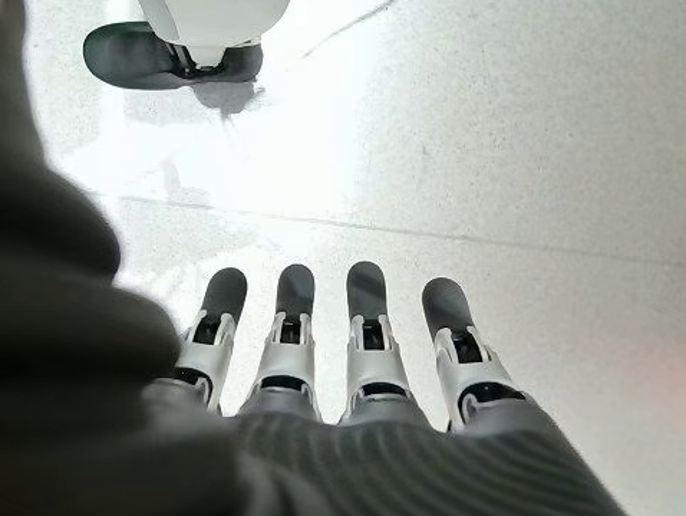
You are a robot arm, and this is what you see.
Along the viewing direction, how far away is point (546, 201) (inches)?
24.3 inches.
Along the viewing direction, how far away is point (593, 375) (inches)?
28.4 inches.
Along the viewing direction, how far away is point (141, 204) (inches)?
20.0 inches.
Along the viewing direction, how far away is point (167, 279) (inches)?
21.4 inches.
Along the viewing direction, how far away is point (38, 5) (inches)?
16.7 inches.
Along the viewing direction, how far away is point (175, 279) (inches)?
21.5 inches.
